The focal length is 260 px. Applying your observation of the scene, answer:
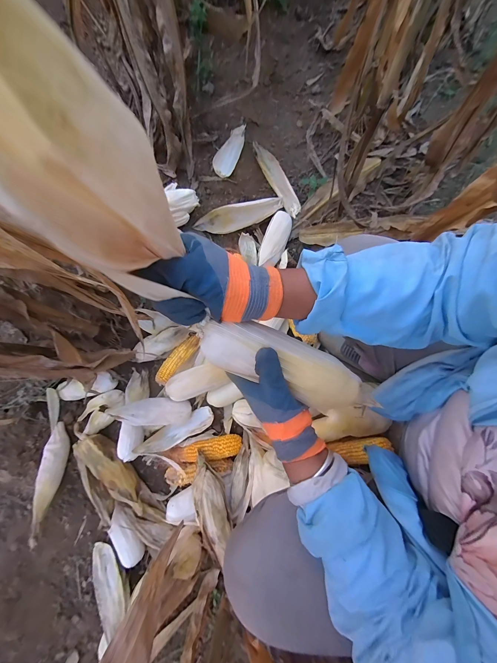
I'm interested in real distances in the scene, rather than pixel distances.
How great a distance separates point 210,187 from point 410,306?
2.372 feet

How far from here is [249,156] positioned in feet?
2.683

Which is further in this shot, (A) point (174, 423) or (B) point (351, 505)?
(A) point (174, 423)

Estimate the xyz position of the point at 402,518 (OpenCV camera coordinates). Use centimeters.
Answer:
(18.0, 21.7, 29.8)

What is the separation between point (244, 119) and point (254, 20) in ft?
0.678

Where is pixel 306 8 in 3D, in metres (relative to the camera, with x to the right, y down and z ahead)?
(0.208, -1.157, 0.917)

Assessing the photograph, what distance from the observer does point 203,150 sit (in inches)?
31.29

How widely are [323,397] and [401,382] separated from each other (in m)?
0.157

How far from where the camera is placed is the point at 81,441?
64.3 centimetres

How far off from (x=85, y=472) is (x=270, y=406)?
0.577m

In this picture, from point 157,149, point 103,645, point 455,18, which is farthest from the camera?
point 157,149

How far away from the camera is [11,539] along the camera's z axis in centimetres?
63.2

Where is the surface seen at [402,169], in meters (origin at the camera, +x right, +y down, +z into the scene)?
(0.470, -0.494, 0.782)

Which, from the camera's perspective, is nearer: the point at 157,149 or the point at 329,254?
the point at 329,254

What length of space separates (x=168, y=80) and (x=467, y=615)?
3.283ft

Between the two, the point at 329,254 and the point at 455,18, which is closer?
the point at 329,254

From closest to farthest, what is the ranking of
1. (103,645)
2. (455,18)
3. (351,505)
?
(351,505), (455,18), (103,645)

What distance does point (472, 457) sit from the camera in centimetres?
24.2

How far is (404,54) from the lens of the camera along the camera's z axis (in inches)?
15.93

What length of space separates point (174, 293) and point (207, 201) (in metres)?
0.690

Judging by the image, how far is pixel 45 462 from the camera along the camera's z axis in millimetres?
635

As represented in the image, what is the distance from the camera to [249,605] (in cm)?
28.4

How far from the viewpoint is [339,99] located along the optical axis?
848 mm
